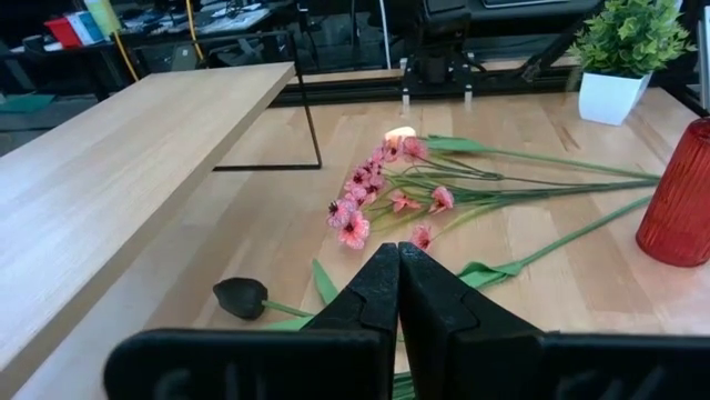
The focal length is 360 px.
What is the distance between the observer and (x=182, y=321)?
0.323 metres

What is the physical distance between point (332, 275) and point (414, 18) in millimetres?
449

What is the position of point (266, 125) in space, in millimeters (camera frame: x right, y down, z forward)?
(-162, -140, 638)

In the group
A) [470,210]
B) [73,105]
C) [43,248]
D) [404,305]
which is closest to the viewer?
[404,305]

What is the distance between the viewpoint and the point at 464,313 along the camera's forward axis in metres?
0.065

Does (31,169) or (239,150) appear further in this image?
(239,150)

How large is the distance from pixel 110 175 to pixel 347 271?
0.679 ft

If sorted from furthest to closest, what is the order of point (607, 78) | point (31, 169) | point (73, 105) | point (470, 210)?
point (73, 105), point (607, 78), point (470, 210), point (31, 169)

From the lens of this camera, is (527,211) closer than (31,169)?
No

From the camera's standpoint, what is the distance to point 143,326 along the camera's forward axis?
12.75 inches

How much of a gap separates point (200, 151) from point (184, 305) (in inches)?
6.39

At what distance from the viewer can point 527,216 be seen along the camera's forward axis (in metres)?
0.372

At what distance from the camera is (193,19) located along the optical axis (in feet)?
6.409

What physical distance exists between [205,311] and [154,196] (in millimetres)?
151

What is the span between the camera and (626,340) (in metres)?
0.035

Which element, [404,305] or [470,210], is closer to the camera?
[404,305]

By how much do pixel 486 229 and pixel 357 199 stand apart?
0.447 feet

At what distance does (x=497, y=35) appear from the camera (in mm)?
844

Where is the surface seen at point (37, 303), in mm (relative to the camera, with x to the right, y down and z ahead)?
(-143, 44, 158)

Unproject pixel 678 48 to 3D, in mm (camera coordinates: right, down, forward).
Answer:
(370, -179, 411)

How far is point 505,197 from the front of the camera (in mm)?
399

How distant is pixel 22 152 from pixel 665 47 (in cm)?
65.7

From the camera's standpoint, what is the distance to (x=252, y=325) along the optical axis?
30.8cm
